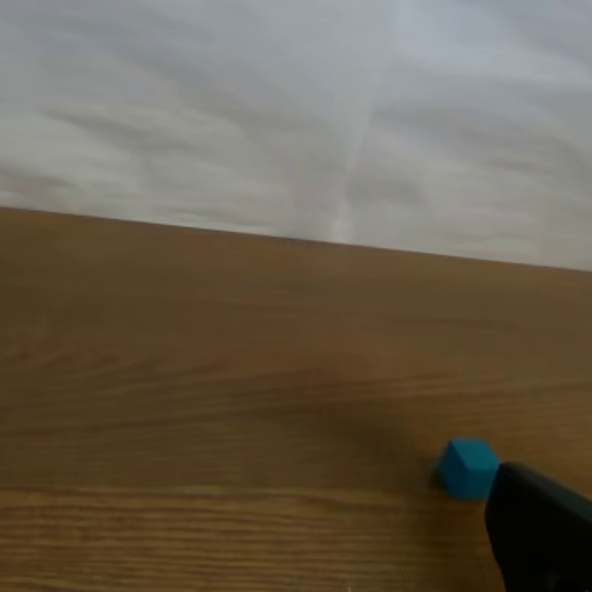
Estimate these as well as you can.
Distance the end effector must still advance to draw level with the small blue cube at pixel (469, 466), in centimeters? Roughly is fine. 19 cm
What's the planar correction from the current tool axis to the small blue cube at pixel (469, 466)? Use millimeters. right 141 mm, down 168 mm
